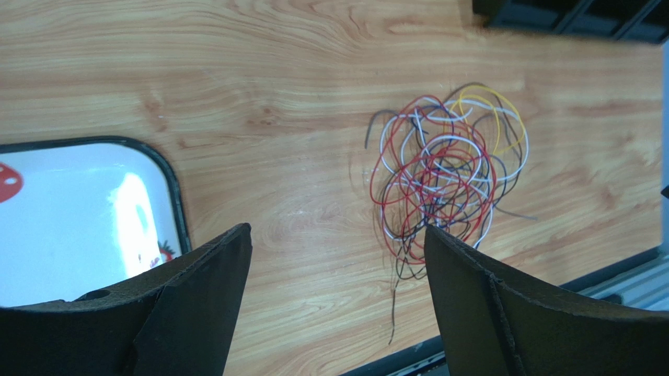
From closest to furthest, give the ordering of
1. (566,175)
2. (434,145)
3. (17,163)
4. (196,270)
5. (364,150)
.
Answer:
(196,270), (17,163), (364,150), (434,145), (566,175)

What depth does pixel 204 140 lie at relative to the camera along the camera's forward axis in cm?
28.9

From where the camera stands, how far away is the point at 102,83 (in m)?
0.257

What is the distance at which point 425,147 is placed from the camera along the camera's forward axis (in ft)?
1.241

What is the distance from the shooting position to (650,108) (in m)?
0.569

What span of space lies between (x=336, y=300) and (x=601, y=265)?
18.44 inches

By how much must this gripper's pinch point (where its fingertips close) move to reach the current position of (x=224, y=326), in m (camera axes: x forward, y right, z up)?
(-0.035, -0.038, -0.027)

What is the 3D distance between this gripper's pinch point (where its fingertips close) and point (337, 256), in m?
0.205

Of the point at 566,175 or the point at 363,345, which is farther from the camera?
the point at 566,175

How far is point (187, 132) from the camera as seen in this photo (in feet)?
0.930

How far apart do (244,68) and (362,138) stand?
5.15 inches

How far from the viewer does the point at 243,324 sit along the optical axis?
12.37 inches

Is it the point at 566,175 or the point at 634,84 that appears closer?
the point at 566,175

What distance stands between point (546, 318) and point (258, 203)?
0.275 metres

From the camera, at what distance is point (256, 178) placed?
0.310 m

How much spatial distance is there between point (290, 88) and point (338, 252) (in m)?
0.168

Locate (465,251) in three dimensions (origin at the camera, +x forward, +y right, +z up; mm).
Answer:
(109, 41, -20)

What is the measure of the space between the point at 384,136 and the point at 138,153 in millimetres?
229

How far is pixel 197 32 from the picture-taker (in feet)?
0.920

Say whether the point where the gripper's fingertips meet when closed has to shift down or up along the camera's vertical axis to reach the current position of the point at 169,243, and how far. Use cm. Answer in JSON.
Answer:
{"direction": "down", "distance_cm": 2.4}

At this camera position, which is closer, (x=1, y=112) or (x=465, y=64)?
(x=1, y=112)

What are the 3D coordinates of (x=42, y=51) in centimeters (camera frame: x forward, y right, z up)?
(24.1, -21.3, 10.0)

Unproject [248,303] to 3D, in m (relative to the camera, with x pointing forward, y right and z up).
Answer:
(0.315, -0.085, -0.104)

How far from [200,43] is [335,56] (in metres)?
0.123

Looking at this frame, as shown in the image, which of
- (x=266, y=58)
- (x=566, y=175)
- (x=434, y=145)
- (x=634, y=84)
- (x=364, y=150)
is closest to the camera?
(x=266, y=58)

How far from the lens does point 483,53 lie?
0.410 meters

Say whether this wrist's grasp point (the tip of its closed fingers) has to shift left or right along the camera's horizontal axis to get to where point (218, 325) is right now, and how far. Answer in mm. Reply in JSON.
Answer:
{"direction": "left", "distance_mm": 38}
